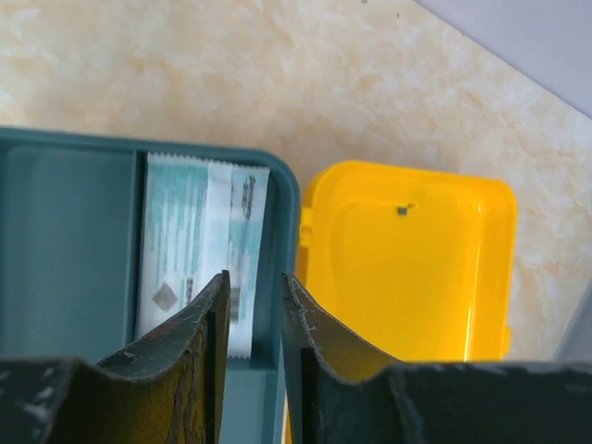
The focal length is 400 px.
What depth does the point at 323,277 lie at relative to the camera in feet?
0.787

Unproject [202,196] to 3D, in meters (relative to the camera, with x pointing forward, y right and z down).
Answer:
(0.197, -0.047, -0.013)

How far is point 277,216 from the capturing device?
206 mm

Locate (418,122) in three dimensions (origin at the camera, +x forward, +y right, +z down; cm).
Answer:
(34.5, 10.2, -8.4)

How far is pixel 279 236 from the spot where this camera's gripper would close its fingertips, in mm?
59

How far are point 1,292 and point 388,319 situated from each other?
8.94 inches

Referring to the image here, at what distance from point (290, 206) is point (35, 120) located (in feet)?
0.704

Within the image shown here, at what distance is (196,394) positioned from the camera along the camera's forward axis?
74mm

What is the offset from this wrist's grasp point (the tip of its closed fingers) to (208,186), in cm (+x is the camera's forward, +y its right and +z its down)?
(4.9, -2.8, -3.9)

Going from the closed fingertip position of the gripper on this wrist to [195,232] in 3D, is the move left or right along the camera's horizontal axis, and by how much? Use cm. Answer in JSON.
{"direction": "left", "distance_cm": 3.5}

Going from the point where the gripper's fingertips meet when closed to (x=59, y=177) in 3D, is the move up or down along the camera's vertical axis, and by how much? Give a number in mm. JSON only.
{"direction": "up", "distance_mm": 44}

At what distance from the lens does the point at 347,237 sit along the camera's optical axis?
0.822ft

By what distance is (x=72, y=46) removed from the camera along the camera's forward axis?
28.0 centimetres

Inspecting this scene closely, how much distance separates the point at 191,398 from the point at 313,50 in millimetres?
305

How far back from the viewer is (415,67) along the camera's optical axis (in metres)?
0.342

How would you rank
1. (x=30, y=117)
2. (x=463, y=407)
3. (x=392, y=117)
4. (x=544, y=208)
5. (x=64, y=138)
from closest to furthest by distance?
(x=463, y=407)
(x=64, y=138)
(x=30, y=117)
(x=392, y=117)
(x=544, y=208)

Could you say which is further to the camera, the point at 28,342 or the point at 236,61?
the point at 236,61

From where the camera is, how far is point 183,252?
0.650 ft

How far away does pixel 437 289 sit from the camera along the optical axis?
28.2 cm

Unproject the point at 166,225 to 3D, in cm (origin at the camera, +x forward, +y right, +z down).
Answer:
(19.5, -6.5, 0.2)

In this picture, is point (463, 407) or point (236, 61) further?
point (236, 61)

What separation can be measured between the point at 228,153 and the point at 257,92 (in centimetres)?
14.2

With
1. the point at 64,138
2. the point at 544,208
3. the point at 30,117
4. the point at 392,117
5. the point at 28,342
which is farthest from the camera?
the point at 544,208

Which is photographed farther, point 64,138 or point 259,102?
point 259,102

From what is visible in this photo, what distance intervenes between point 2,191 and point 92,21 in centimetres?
16.4

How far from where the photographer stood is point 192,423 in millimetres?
71

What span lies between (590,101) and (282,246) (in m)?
0.330
